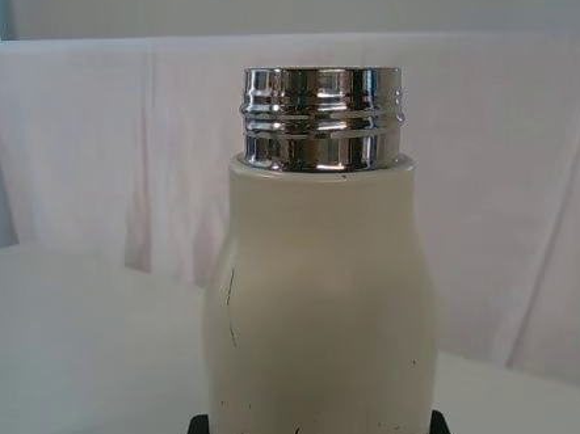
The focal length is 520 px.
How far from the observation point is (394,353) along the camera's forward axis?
12.3cm

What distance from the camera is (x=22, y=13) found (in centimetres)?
115.5

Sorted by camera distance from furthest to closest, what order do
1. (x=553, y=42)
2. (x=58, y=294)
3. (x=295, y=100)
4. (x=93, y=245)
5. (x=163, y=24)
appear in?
1. (x=163, y=24)
2. (x=93, y=245)
3. (x=58, y=294)
4. (x=553, y=42)
5. (x=295, y=100)

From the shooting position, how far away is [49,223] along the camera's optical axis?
2.925 ft

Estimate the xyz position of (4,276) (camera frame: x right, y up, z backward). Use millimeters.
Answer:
(-386, -80, -695)

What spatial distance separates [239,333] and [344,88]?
0.062 meters

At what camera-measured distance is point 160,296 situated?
638 millimetres

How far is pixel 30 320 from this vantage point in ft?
1.826

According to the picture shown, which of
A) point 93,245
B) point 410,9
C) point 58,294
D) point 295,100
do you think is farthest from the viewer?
point 93,245

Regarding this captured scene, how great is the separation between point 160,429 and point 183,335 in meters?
0.163

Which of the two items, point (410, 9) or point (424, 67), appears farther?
point (410, 9)

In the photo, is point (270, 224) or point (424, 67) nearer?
point (270, 224)

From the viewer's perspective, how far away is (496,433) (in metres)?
0.384

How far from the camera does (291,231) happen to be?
117 millimetres

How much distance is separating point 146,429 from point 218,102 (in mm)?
423

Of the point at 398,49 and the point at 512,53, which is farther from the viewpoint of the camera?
the point at 398,49

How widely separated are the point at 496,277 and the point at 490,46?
225mm

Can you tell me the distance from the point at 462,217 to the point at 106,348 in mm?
381

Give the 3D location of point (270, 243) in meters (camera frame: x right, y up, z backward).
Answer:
(-0.004, -0.006, -0.119)

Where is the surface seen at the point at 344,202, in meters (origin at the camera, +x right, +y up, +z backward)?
(0.012, 0.003, -0.115)

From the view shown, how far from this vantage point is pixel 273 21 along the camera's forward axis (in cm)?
86.2

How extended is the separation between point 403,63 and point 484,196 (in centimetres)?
15.9

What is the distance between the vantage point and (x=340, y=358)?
4.66 inches
